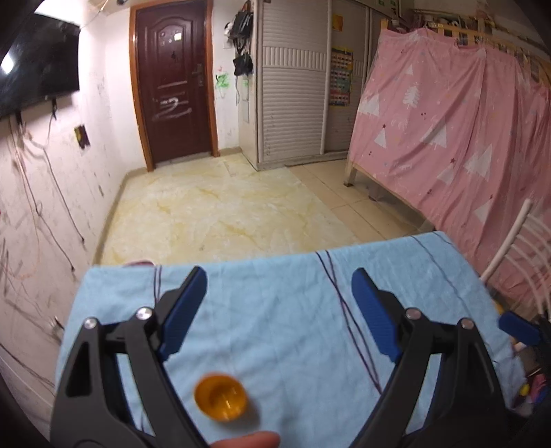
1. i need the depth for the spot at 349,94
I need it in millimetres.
1991 millimetres
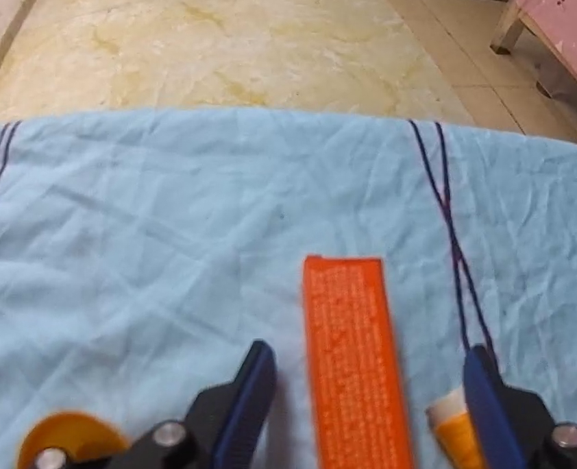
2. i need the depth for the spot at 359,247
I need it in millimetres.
152 millimetres
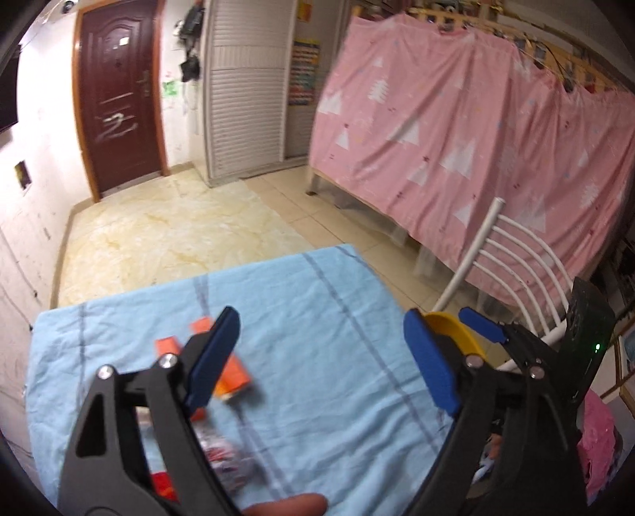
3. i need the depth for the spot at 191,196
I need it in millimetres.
1812 millimetres
